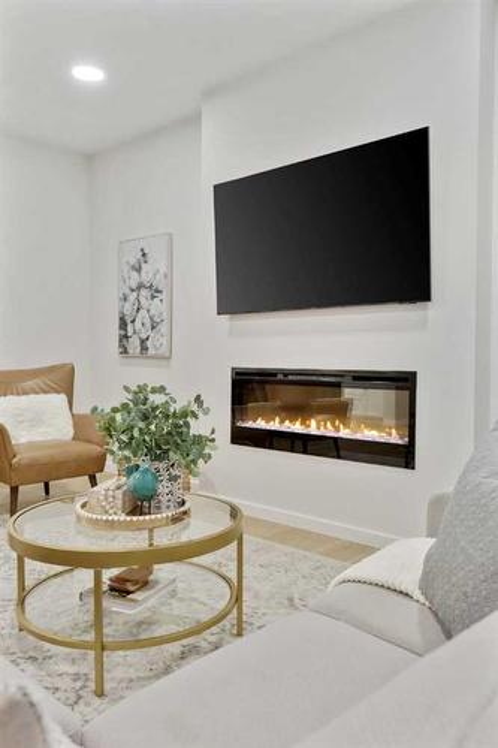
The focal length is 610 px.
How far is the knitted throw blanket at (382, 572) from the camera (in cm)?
168.3
